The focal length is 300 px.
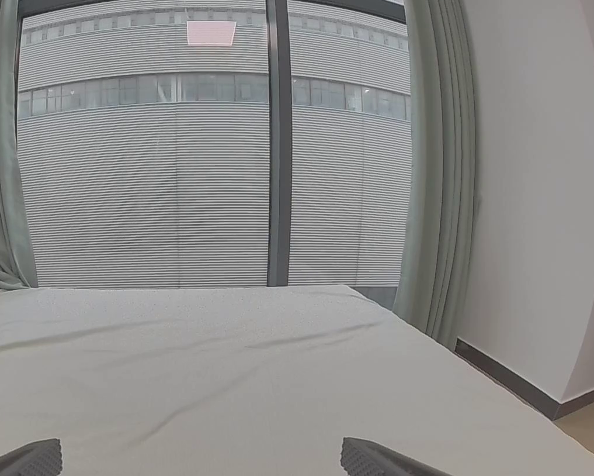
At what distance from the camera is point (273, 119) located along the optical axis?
60.98 inches

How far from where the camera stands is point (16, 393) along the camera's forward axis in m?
0.394

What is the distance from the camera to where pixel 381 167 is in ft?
5.556

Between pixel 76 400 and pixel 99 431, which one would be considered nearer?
pixel 99 431

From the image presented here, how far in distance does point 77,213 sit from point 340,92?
149.9 centimetres

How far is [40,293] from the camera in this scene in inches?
40.86

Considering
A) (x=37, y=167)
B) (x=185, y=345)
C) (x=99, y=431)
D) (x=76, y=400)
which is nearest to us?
(x=99, y=431)

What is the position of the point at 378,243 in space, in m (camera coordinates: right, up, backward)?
(0.447, -0.024, -1.716)

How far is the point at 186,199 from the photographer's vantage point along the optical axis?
4.842 feet

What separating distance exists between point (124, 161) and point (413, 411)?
1535 mm

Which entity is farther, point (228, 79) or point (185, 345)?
point (228, 79)

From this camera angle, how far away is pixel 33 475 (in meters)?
0.046

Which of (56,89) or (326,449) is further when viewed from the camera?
(56,89)

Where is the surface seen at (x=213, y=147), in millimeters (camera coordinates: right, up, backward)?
(-405, 471, -1505)

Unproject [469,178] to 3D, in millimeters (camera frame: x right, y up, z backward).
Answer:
(969, 342, -1675)

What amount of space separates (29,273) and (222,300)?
103.7 centimetres

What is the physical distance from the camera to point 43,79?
3.747 feet

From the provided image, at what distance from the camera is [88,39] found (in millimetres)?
1216

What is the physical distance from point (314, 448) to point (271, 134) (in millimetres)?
1444

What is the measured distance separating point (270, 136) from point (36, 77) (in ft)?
4.235

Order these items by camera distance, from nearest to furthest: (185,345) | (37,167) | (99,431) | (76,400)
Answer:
1. (99,431)
2. (76,400)
3. (185,345)
4. (37,167)

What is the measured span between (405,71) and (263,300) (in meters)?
1.529

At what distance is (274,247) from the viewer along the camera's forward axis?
1564 millimetres
